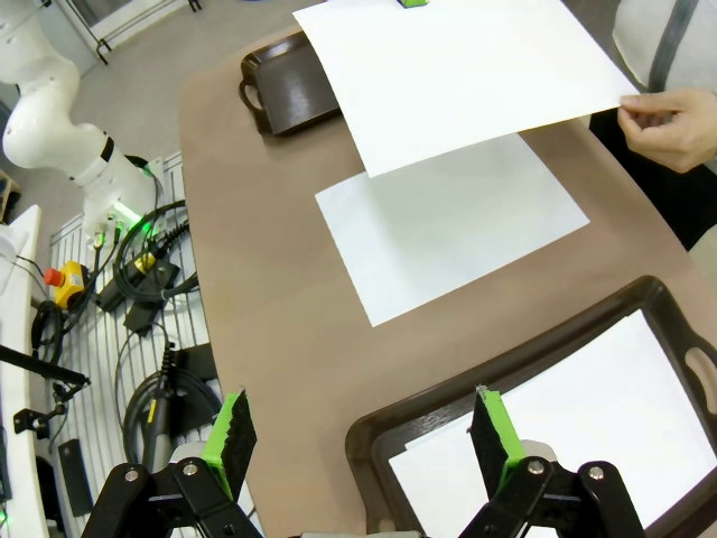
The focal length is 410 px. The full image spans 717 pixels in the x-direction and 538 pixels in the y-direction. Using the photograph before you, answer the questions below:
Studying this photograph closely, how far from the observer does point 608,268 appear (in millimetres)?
413

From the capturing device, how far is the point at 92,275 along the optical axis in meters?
0.721

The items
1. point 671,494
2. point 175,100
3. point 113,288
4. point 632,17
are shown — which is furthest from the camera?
point 175,100

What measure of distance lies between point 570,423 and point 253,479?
340 millimetres

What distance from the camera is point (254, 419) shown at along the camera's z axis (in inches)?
16.80

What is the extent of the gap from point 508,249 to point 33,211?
1.201 m

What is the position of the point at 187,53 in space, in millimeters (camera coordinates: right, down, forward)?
(-1365, -1781, 2601)

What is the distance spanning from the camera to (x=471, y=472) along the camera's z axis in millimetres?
354

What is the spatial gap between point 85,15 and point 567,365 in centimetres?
476.6

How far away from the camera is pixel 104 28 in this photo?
2997mm

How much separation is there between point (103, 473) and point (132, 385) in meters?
0.185

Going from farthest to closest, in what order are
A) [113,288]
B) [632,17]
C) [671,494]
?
[113,288] → [632,17] → [671,494]

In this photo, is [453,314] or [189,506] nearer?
[189,506]

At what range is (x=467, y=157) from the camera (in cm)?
51.7

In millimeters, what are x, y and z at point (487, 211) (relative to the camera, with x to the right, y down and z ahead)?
(154, -86, 476)

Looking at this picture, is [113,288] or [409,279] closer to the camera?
[409,279]

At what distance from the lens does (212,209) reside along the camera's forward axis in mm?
575

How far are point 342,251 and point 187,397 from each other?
0.357 m

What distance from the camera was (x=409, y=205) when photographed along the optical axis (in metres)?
0.503

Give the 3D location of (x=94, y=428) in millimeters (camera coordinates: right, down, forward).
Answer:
(-511, 282, 616)

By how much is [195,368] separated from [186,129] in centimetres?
44.2

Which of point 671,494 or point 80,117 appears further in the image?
point 80,117

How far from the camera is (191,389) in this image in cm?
59.6
